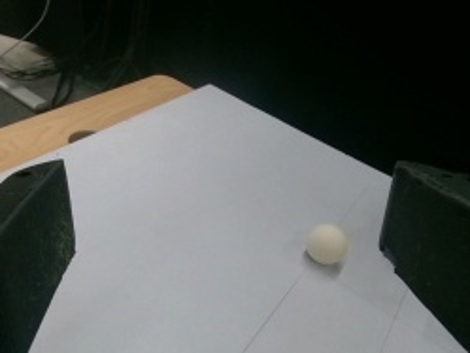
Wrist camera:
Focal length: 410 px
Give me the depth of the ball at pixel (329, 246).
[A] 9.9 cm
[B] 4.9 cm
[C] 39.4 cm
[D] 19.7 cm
C
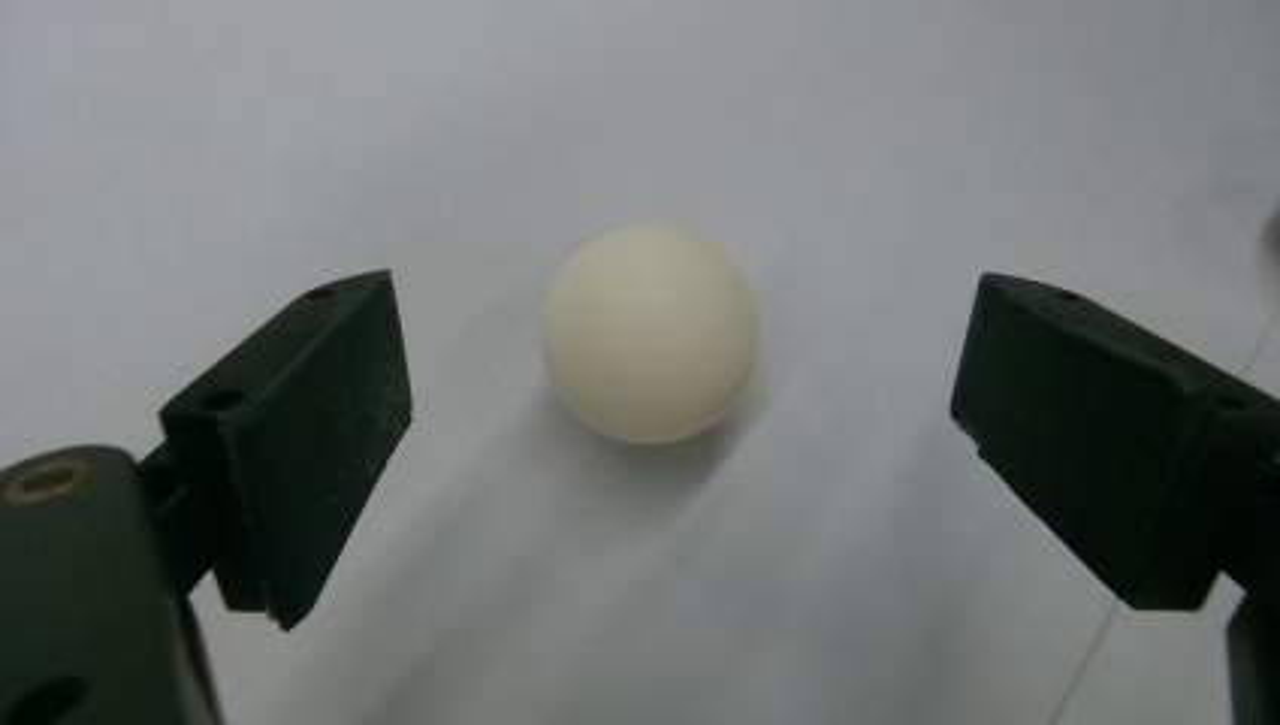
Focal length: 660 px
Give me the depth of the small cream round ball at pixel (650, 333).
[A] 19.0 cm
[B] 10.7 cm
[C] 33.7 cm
B
